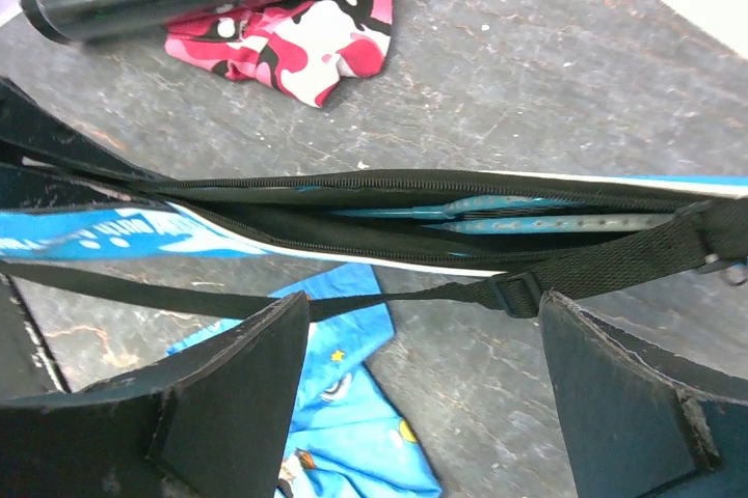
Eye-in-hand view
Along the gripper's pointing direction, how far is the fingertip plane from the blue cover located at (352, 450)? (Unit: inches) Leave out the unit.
0.9

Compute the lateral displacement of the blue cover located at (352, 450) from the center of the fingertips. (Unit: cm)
6.0 to the left

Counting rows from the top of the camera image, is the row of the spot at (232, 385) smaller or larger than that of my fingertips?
larger

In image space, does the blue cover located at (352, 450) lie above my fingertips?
no

